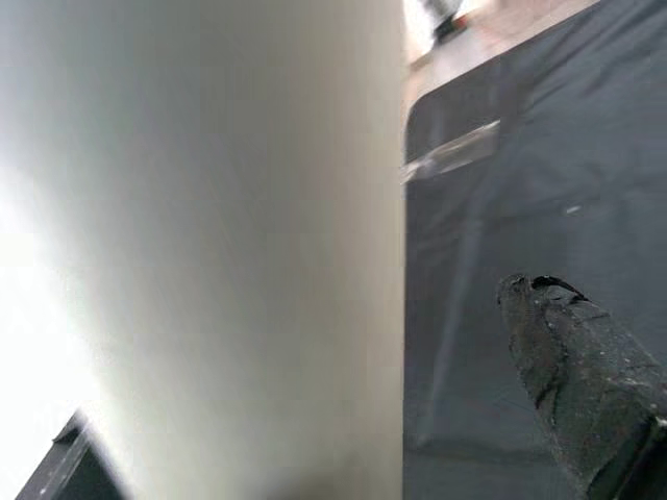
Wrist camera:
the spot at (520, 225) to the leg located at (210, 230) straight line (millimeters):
319
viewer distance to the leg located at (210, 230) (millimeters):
38
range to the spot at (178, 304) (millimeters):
39
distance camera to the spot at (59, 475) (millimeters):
66
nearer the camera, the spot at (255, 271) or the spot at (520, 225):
spot at (255, 271)
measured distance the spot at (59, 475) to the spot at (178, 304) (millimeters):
49
